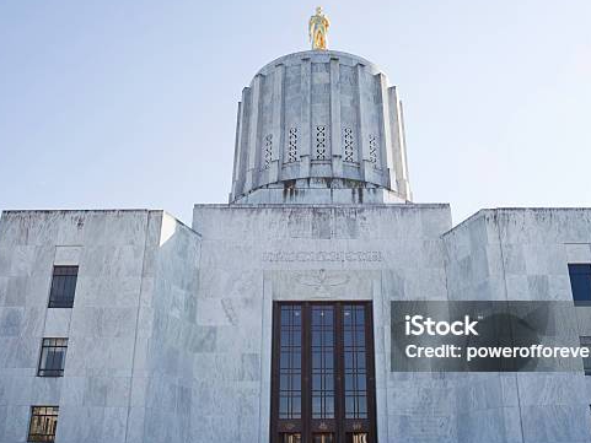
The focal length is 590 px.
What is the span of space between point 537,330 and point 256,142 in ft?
64.5

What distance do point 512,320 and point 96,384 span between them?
17529 mm

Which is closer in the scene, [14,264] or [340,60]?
[14,264]

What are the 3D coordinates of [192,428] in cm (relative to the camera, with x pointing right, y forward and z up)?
(-459, 2603, -924)

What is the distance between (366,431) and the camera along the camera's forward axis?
85.5ft

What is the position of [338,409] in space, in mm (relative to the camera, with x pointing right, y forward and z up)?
(1967, 26475, -8595)

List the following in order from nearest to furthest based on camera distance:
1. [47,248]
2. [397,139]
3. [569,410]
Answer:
[569,410]
[47,248]
[397,139]

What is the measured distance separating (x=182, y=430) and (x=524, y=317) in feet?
51.2

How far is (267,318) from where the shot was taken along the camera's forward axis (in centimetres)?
2788

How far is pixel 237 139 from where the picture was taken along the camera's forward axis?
3883 centimetres

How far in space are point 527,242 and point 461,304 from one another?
4100mm

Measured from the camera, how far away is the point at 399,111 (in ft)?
124

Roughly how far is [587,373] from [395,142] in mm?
17893

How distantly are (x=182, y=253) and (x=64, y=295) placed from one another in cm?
542

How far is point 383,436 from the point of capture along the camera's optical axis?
2561 centimetres

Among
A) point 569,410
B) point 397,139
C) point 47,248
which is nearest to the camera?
point 569,410

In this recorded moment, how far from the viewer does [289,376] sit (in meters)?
27.2

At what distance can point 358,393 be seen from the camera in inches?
1054

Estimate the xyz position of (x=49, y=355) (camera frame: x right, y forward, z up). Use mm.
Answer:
(-10400, 25200, -5685)

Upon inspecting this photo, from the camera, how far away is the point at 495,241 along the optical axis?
25.6 meters

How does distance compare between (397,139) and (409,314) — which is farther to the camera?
(397,139)

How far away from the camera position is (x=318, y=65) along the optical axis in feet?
121

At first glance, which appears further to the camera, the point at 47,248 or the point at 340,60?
the point at 340,60
